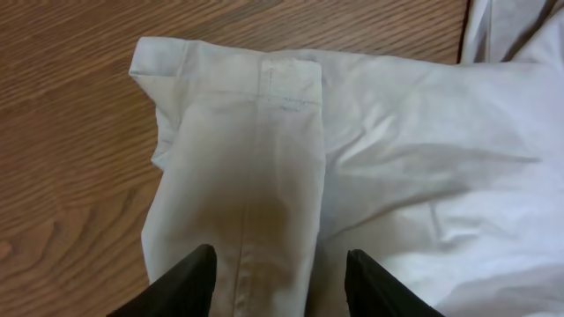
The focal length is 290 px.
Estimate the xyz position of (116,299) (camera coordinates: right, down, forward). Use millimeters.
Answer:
(-120, 102, 205)

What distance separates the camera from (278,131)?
154 millimetres

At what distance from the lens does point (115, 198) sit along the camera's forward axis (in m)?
0.205

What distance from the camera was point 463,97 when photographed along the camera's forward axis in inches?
6.23

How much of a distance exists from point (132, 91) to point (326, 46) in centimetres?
14.1

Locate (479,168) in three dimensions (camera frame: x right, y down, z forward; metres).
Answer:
(0.107, 0.005, 0.154)

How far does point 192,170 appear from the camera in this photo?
149 mm

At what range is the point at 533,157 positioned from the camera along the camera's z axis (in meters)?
0.153

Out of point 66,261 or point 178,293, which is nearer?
point 178,293

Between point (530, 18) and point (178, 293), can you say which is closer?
point (178, 293)

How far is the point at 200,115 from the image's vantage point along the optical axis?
15.7 centimetres

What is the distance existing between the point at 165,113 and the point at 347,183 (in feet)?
0.410

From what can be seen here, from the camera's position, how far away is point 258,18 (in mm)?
200

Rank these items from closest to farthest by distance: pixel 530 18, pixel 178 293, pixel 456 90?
1. pixel 178 293
2. pixel 456 90
3. pixel 530 18

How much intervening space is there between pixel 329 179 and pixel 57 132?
0.648ft

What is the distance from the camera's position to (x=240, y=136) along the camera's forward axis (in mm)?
154

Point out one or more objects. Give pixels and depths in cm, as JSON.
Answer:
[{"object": "fabric", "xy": [256, 176], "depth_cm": 14.9}]
